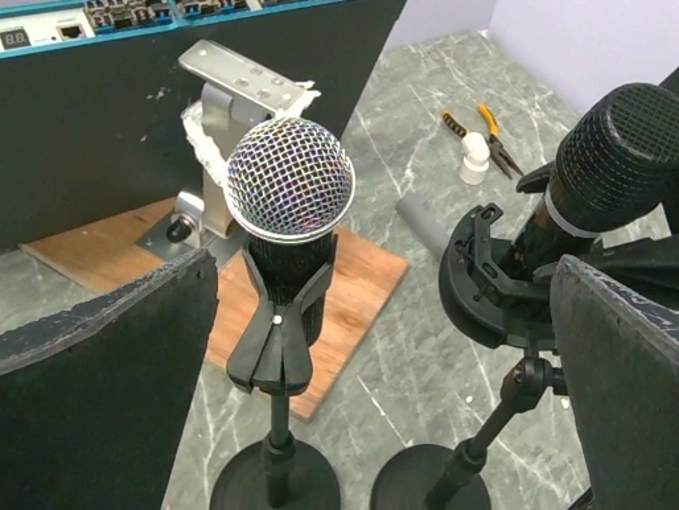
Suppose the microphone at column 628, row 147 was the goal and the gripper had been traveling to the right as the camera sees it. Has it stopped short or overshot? stopped short
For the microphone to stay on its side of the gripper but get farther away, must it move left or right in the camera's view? right
